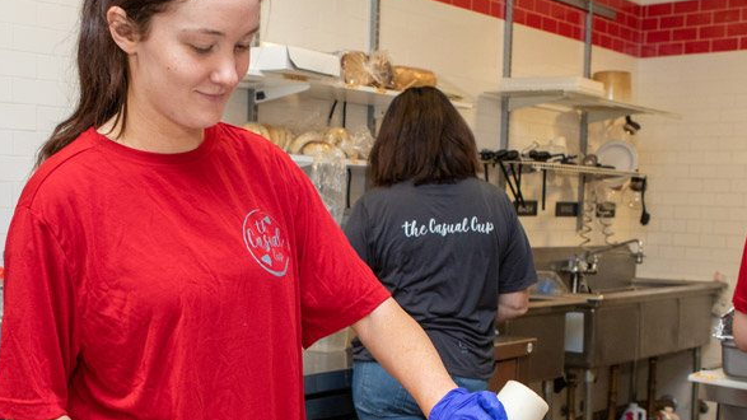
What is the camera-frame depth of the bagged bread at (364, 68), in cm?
428.9
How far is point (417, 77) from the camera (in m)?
4.465
